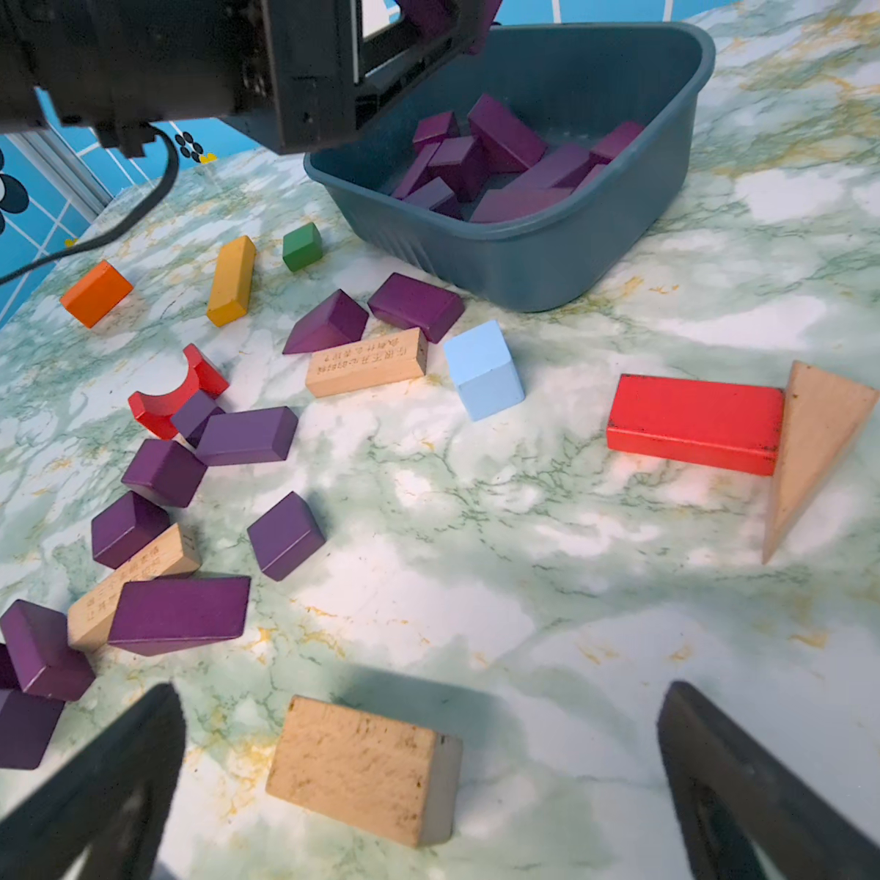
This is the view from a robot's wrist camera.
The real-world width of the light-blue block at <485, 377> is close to 2.8 cm.
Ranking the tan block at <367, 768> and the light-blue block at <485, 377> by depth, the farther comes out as the light-blue block.
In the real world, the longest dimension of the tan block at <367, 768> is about 6.3 cm.
